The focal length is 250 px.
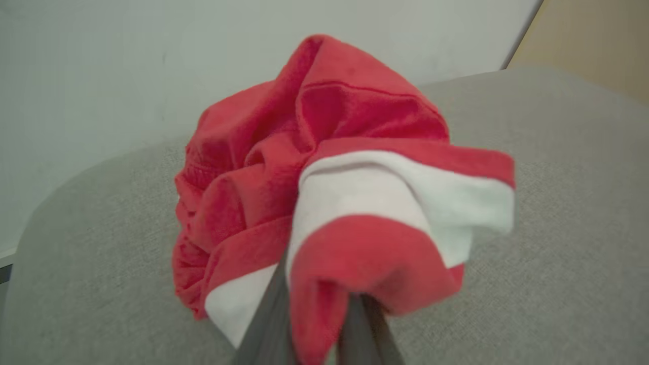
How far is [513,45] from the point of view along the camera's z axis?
0.783 meters

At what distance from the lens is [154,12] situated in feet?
1.031

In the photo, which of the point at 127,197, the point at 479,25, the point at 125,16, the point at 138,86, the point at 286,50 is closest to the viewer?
the point at 127,197

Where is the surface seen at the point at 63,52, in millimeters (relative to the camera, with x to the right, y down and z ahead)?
(-331, -191, 289)

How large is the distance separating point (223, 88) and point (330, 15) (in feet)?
0.769

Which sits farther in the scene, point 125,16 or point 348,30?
point 348,30

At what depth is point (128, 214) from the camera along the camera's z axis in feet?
0.568

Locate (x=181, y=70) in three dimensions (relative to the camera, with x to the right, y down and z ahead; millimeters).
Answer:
(-221, -207, 376)

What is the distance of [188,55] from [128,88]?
10.2 cm

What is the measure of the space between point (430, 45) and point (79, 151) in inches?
30.18

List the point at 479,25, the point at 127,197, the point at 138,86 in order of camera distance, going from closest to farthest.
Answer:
the point at 127,197, the point at 138,86, the point at 479,25

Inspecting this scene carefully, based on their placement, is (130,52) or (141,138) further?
(141,138)

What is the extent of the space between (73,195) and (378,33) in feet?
1.882

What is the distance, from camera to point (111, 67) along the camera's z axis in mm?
327

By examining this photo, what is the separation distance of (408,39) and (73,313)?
707mm

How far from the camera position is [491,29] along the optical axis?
27.30 inches

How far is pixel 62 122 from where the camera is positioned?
33.5 cm

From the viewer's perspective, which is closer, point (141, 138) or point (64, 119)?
point (64, 119)

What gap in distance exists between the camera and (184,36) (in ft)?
1.149

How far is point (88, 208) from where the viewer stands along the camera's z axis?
0.171 meters

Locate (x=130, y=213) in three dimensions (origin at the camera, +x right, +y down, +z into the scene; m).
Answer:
(-0.139, 0.008, 0.174)

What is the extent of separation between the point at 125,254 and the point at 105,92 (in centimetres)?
32.5

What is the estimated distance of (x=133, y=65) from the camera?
339 millimetres
